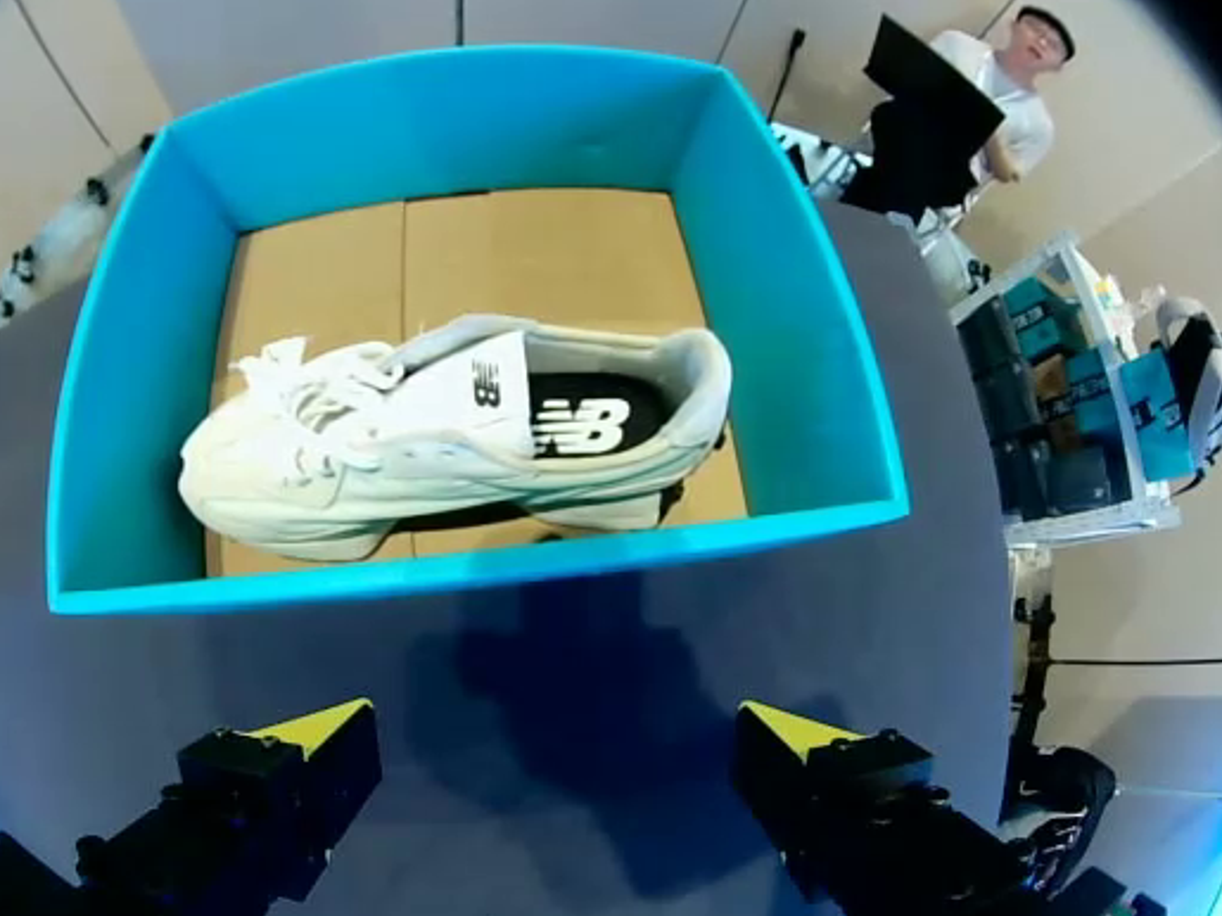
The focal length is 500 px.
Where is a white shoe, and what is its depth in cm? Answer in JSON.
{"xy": [558, 421], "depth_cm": 25.4}
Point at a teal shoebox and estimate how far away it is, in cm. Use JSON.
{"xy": [454, 122], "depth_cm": 24.2}
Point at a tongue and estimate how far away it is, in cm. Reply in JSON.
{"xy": [473, 395], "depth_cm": 18.6}
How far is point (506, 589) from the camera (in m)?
0.289
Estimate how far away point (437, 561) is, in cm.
14.9
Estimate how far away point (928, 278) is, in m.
0.380
